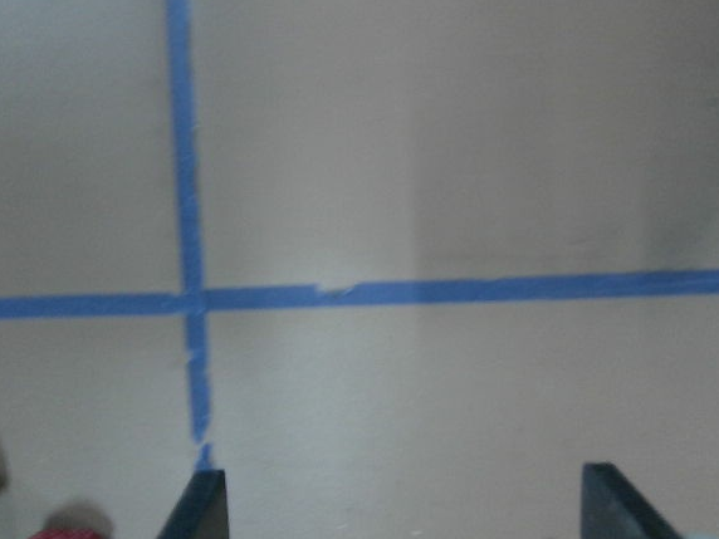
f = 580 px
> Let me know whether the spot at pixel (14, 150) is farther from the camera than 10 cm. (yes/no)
Yes.
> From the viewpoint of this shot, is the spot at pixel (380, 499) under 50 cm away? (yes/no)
Yes.
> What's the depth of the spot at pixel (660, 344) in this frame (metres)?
0.238
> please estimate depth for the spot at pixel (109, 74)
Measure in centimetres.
24.5
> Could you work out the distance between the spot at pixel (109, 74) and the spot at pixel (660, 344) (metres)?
0.254
